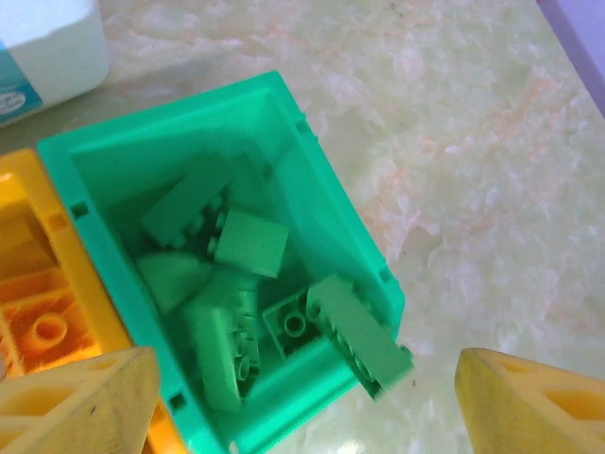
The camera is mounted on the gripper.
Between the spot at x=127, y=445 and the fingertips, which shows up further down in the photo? The spot at x=127, y=445
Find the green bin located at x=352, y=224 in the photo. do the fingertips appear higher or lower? Lower
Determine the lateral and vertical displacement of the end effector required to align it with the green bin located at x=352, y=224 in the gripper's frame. Right by 0.9 inches / down by 0.8 inches
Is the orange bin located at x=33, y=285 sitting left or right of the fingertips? Left
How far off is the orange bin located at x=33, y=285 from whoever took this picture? 7.0 inches
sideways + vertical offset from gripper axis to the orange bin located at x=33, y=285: Left by 5.2 inches / down by 1.5 inches
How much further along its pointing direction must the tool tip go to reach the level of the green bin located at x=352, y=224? 4.0 inches
